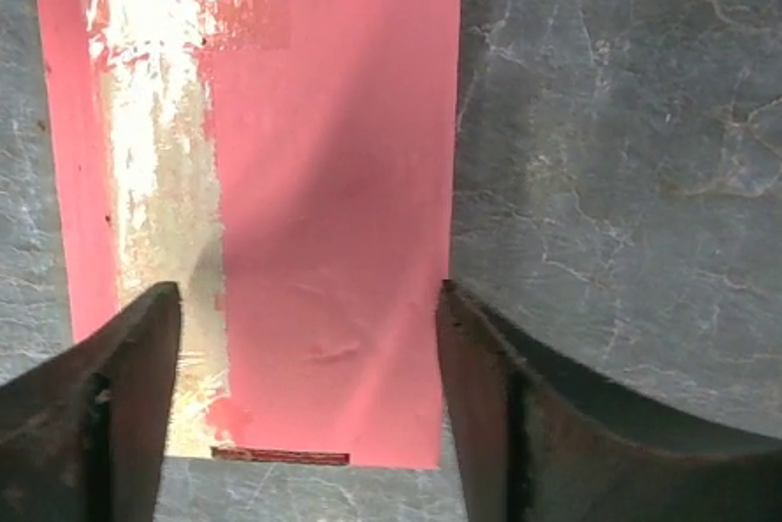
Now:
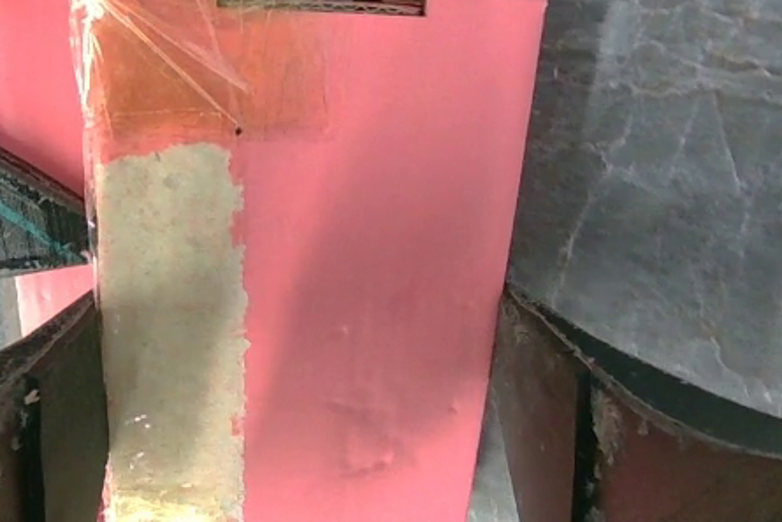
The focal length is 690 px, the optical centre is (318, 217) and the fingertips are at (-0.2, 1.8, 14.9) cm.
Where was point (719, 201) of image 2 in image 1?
[578, 71]
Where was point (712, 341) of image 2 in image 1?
[573, 193]
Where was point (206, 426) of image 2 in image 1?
[194, 301]
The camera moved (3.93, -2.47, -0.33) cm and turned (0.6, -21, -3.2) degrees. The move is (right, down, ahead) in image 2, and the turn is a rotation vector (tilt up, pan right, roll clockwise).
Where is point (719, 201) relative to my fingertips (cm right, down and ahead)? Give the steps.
Match in image 1: (578, 71)
Lens distortion: small
With the camera's turn undone = (578, 71) rotated by (-0.6, 21, 3.2) degrees = (941, 69)
Disparity in x = 941 − 719 = 222 px
Pixels from centre = 941 − 318 = 623 px
Depth = (focal length × move right − pixels from centre × move ahead) ÷ disparity = (690 × 3.93 − 623 × (-0.33)) ÷ 222 = (2711.7 − (-205.59)) ÷ 222 = 2917.29 ÷ 222 = 13.1 cm
Right of the camera = (x − centre x) × depth ÷ focal length = (719 − 318) × 13.1 ÷ 690 = 7.6 cm
Down from the camera = (y − centre y) × depth ÷ focal length = (201 − 217) × 13.1 ÷ 690 = -0.3 cm
Offset = (right, down, depth) − fingertips = (7.6, -0.3, 13.1) − (-0.2, 1.8, 14.9) = (7.8, -2.1, -1.8) cm
Between the fingers? no
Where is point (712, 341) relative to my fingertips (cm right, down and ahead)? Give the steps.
Match in image 1: (573, 193)
Lens distortion: small
With the camera's turn undone = (573, 193) rotated by (-0.6, 21, 3.2) degrees = (925, 221)
Disparity in x = 925 − 712 = 213 px
Pixels from centre = 925 − 318 = 607 px
Depth = (focal length × move right − pixels from centre × move ahead) ÷ disparity = (690 × 3.93 − 607 × (-0.33)) ÷ 213 = (2711.7 − (-200.31)) ÷ 213 = 2912.01 ÷ 213 = 13.7 cm
Right of the camera = (x − centre x) × depth ÷ focal length = (712 − 318) × 13.7 ÷ 690 = 7.8 cm
Down from the camera = (y − centre y) × depth ÷ focal length = (341 − 217) × 13.7 ÷ 690 = 2.5 cm
Offset = (right, down, depth) − fingertips = (7.8, 2.5, 13.7) − (-0.2, 1.8, 14.9) = (8.0, 0.7, -1.2) cm
Between the fingers? no
